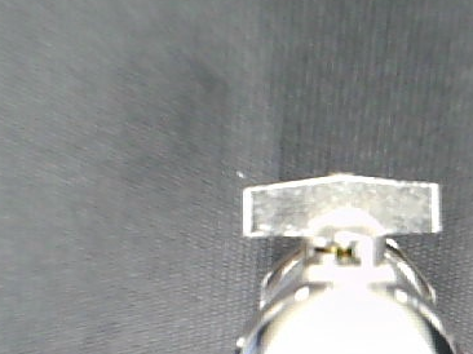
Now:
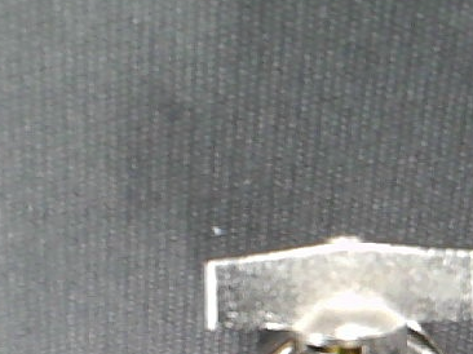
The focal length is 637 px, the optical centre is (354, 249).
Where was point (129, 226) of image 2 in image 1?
[174, 172]
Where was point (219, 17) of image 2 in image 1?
[245, 13]
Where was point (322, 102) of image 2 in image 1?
[321, 78]
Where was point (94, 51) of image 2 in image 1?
[153, 38]
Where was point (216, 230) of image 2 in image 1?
[240, 175]
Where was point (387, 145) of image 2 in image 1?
[370, 109]
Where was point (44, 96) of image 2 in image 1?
[114, 71]
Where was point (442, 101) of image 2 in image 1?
[411, 75]
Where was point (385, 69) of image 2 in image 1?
[368, 51]
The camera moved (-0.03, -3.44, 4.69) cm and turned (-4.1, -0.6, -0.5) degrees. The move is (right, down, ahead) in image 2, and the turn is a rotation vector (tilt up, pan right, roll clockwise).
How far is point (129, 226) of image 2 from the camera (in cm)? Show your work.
Match in image 1: (174, 172)
Lens distortion: small
With the camera's turn undone = (174, 172) rotated by (4.1, 0.6, 0.5) degrees = (180, 124)
Parallax in y = 124 - 226 = -102 px
Pixels from centre = 124 - 249 = -125 px
Depth = (focal length · move down - pixels from centre · move ahead) / parallax = (637 · (-3.44) - (-125) · 4.69) / (-102) = (-2191.28 - (-586.25)) / (-102) = -1605.03 / (-102) = 15.7 cm
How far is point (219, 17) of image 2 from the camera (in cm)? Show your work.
Match in image 1: (245, 13)
Lens distortion: small
With the camera's turn undone = (245, 13) rotated by (4.1, 0.6, 0.5) degrees = (251, -41)
Parallax in y = -41 - 17 = -58 px
Pixels from centre = -41 - 249 = -290 px
Depth = (focal length · move down - pixels from centre · move ahead) / parallax = (637 · (-3.44) - (-290) · 4.69) / (-58) = (-2191.28 - (-1360.1)) / (-58) = -831.18 / (-58) = 14.3 cm
